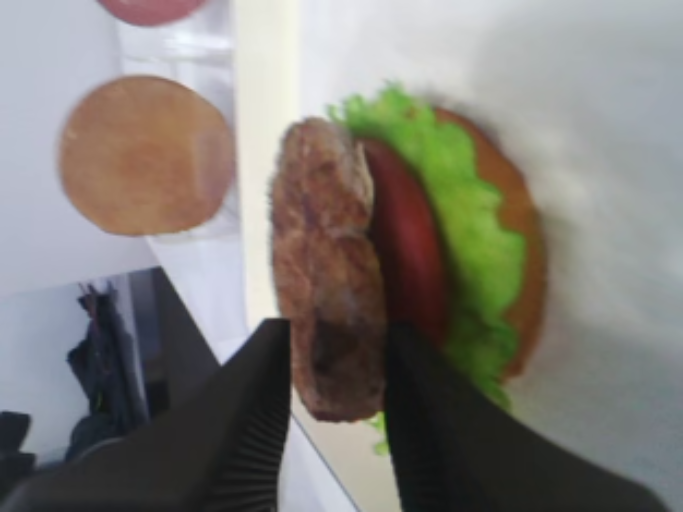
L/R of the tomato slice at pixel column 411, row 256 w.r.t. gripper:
right
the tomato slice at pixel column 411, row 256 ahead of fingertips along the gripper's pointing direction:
12 millimeters
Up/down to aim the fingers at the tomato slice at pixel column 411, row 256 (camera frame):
up
